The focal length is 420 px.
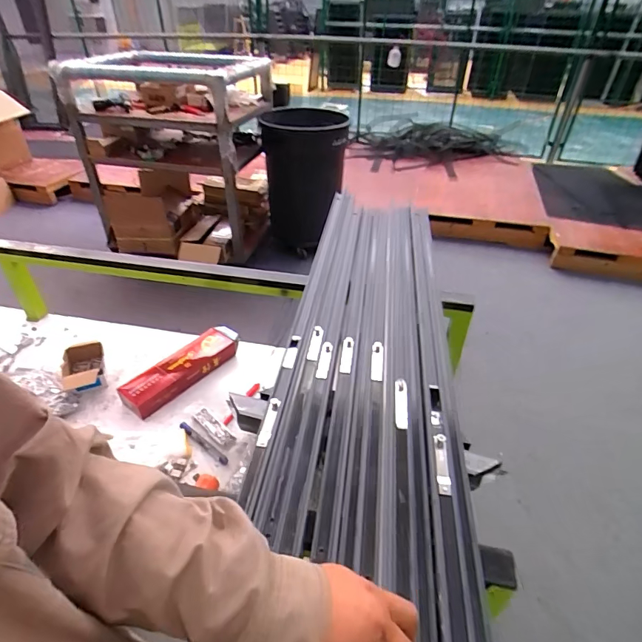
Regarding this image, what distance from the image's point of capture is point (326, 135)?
2.218 meters

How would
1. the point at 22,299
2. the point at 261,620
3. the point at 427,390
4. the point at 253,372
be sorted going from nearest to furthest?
the point at 261,620
the point at 427,390
the point at 253,372
the point at 22,299

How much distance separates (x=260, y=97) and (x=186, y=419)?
2.060 m

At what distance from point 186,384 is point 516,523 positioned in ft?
3.545

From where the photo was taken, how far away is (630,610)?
112.4cm

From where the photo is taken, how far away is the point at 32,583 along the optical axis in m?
0.237

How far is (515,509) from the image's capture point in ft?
4.327

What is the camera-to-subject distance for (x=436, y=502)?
0.491 metres

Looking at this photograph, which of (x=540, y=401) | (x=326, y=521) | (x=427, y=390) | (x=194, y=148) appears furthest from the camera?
(x=194, y=148)

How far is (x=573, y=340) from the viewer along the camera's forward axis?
2029 mm

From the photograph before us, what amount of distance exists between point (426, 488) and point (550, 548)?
1037 mm

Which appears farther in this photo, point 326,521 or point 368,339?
point 368,339

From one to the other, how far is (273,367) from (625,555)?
1.170 metres

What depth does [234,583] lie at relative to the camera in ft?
0.985

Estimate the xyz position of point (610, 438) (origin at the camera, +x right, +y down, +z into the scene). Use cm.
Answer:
(108.3, 43.9, 156.7)

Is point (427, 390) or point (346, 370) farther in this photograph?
point (346, 370)

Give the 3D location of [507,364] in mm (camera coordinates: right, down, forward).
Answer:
(860, 200, 1936)

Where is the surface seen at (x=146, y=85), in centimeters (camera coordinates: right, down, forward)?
(-84.9, -114.8, 204.0)

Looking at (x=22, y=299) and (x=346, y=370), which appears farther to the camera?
(x=22, y=299)

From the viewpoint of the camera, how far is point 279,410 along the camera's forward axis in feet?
2.082

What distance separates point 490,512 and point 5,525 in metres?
1.381

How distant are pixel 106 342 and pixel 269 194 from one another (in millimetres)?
1773

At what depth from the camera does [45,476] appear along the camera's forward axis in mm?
264
